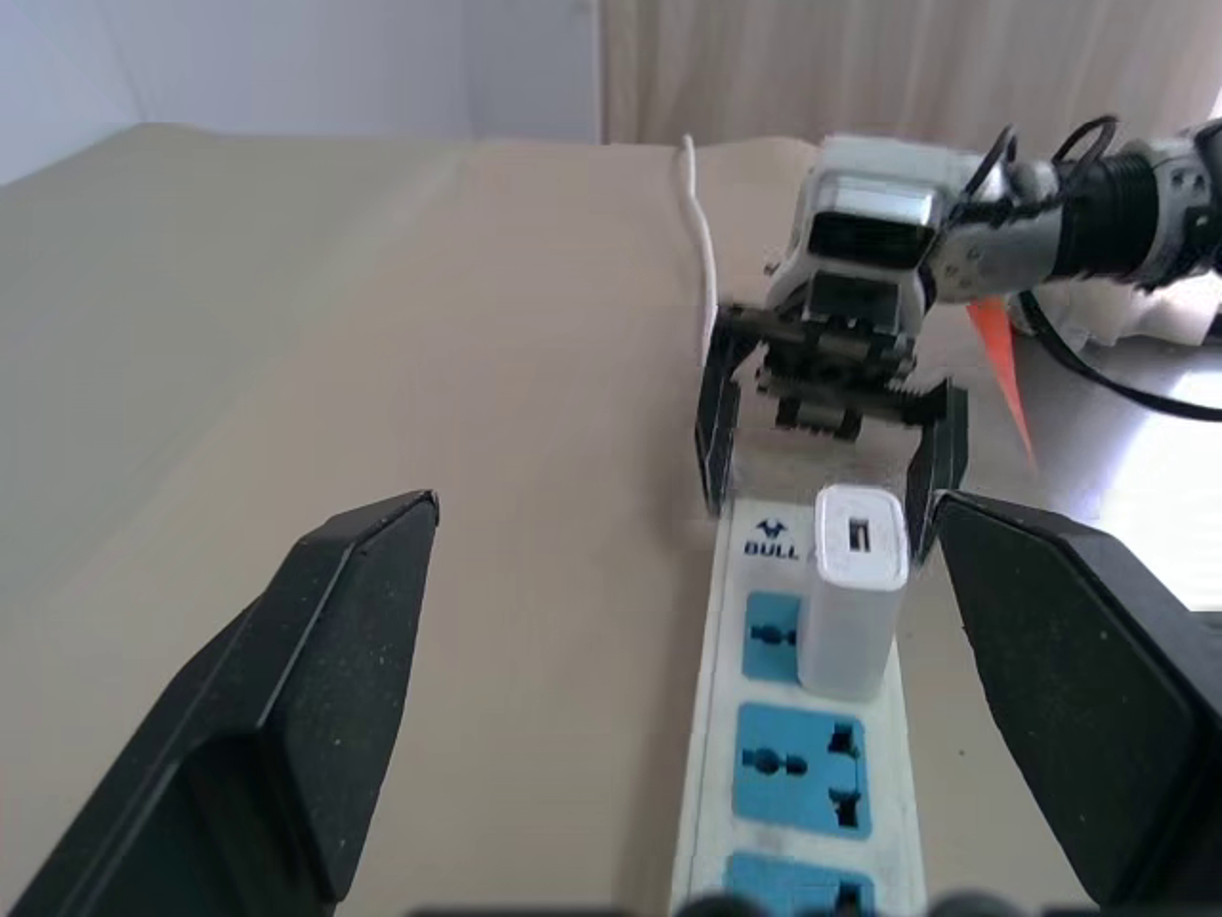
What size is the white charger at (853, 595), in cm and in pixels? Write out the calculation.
Real size ≈ 6.1 cm
Edges: (839, 700), (868, 486)
Apparent size = √((868 − 839)² + (700 − 486)²) = 216 px
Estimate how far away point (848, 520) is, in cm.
20.5
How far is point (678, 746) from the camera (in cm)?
23.0
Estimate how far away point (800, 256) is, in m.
0.285
